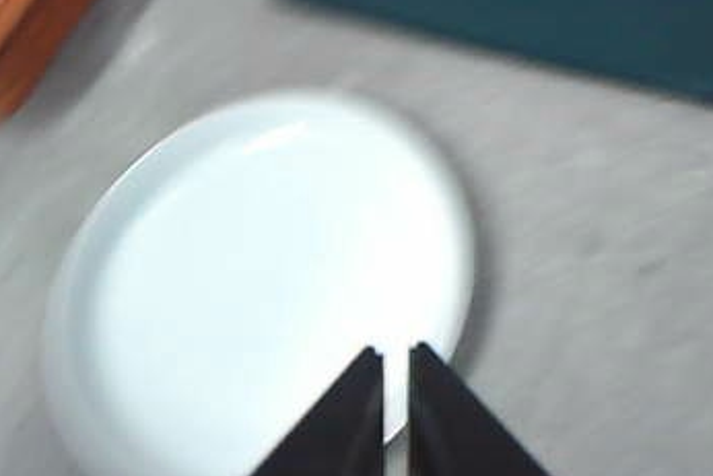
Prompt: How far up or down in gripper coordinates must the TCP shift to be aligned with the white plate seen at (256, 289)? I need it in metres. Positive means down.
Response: 0.131

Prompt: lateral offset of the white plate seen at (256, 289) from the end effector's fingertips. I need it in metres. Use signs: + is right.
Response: -0.059

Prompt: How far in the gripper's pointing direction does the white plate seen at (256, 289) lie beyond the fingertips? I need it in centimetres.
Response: 25.2

